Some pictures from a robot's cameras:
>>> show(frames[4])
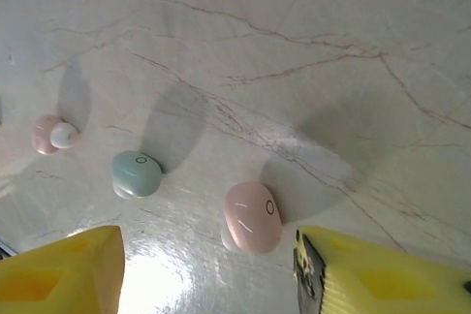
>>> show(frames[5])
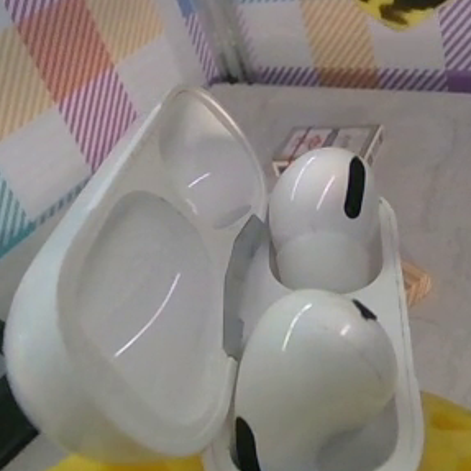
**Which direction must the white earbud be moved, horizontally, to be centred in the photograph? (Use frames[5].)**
left

